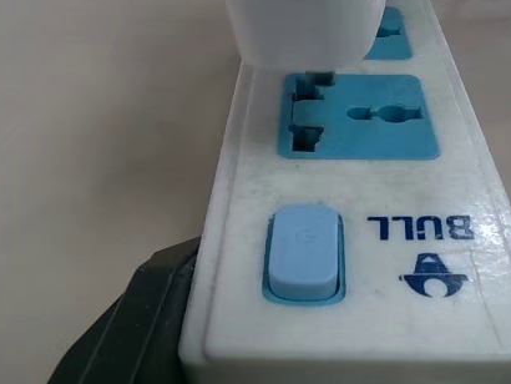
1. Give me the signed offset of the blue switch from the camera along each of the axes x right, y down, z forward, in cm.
0.0, 0.7, 7.8
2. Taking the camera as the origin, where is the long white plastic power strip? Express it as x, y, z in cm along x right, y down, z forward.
1.0, 2.1, 7.1
